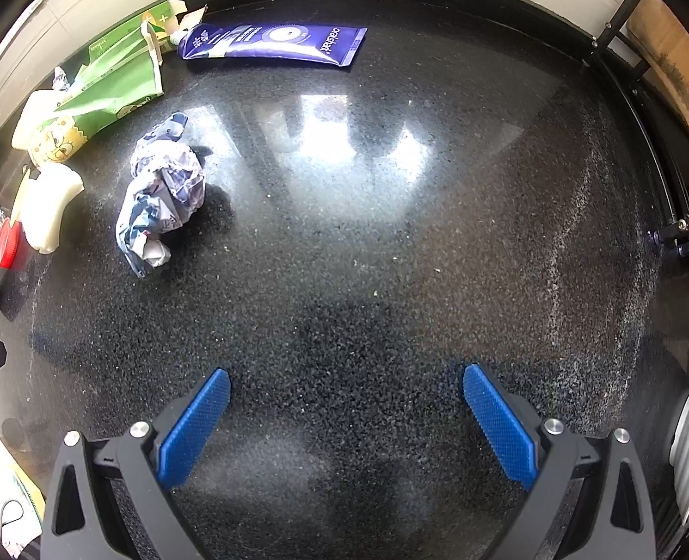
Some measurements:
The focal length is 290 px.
(1) How far away does the black countertop at [346, 139] sit from the point where this was shot? (in cm)
Solution: 13.1 cm
(2) How far away does the black speckled stone worktop at [369, 287] sit from the point where this was shot? (in cm)
Solution: 11.6 cm
(3) How far away does the spot at [313, 403] sit from the point where this was shot? (in cm)
Solution: 10.6 cm
(4) How far away does the spot at [508, 250] sit from the point where this was shot? (in cm)
Solution: 12.1 cm
(5) How far away does the spot at [186, 507] sit from the point where this was shot? (in cm)
Solution: 9.2 cm
